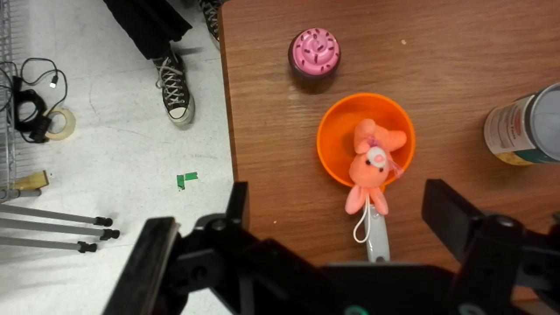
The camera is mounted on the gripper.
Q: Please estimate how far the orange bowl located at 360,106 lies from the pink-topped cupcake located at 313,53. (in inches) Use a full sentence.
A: The segment joining the orange bowl located at 360,106 and the pink-topped cupcake located at 313,53 has a length of 3 in.
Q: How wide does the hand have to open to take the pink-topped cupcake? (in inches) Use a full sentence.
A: The real-world width of the pink-topped cupcake is close to 2 in.
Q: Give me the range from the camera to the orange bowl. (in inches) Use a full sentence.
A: The camera is separated from the orange bowl by 12 in.
